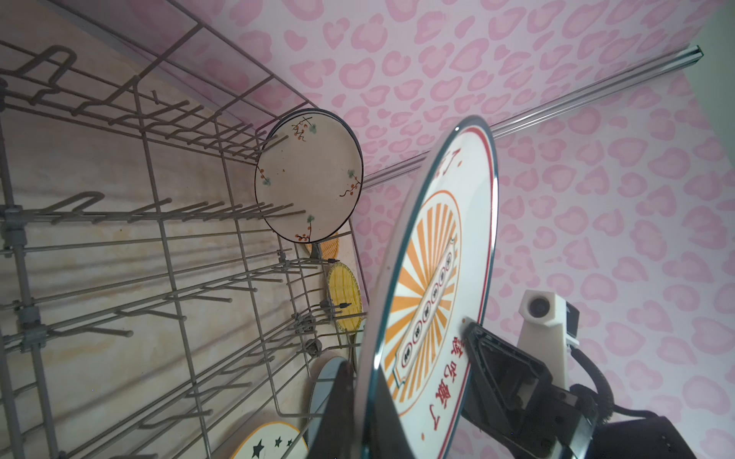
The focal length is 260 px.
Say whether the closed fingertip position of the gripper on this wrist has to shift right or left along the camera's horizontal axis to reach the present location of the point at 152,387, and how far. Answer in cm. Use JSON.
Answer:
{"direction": "left", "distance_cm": 22.5}

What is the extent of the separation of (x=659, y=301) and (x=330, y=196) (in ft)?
2.61

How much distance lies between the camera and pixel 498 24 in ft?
1.55

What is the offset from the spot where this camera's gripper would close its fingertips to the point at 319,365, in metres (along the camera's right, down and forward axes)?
(-0.080, 0.221, 0.456)

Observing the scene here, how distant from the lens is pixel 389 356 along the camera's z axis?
126 millimetres

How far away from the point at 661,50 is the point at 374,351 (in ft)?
3.29

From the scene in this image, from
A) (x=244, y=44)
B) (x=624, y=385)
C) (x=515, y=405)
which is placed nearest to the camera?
(x=515, y=405)

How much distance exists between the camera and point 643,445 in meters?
0.21

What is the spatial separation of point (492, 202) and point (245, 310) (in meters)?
0.39

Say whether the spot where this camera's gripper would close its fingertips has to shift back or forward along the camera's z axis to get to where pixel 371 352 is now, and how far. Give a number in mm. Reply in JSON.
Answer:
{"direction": "back", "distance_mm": 17}

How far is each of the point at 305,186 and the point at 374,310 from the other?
37.7 centimetres

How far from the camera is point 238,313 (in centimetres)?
40.6

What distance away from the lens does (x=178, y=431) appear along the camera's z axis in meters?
0.29

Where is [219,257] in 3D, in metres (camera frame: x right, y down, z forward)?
(-0.213, 0.041, 0.399)

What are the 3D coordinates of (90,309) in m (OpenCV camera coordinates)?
(-0.264, 0.074, 0.254)

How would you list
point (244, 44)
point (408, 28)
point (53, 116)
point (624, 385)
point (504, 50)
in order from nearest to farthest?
1. point (53, 116)
2. point (244, 44)
3. point (408, 28)
4. point (504, 50)
5. point (624, 385)

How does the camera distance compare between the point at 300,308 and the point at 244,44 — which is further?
the point at 300,308

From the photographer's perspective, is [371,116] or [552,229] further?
[552,229]

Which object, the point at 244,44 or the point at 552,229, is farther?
the point at 552,229

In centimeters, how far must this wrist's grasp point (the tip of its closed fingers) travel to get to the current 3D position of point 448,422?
14.8

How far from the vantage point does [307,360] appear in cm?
51.5

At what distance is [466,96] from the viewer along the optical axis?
0.63 m

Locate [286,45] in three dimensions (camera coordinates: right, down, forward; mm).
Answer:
(-117, -285, 425)

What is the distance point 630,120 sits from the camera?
0.66 metres

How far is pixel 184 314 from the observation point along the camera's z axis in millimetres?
332

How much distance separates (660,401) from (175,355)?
0.96 m

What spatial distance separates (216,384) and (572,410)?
39.3 centimetres
